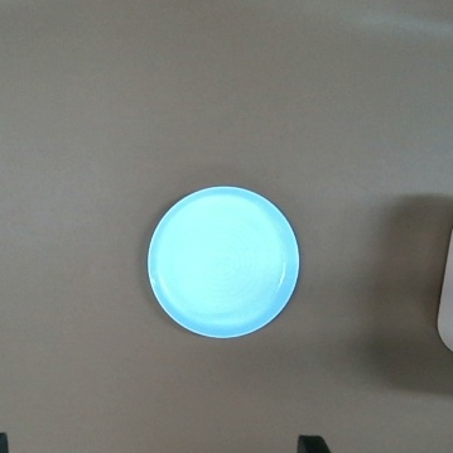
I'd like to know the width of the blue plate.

18.7 centimetres

